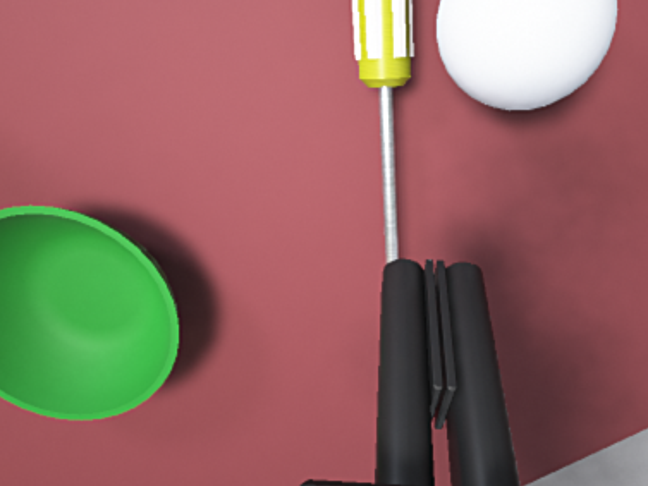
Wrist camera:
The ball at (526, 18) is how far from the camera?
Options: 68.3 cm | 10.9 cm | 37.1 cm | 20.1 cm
10.9 cm
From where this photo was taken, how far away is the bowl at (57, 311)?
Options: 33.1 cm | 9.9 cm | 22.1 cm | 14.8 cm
22.1 cm
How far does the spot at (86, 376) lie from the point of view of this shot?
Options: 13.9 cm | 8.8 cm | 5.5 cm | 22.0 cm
22.0 cm
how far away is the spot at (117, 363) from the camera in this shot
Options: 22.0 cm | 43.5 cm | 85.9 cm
22.0 cm
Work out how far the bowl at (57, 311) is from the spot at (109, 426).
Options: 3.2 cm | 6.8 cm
6.8 cm
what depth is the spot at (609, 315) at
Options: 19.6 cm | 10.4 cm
19.6 cm
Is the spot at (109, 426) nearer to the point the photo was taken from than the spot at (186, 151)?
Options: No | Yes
No
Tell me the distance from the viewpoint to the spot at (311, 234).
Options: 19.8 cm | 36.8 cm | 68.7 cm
19.8 cm
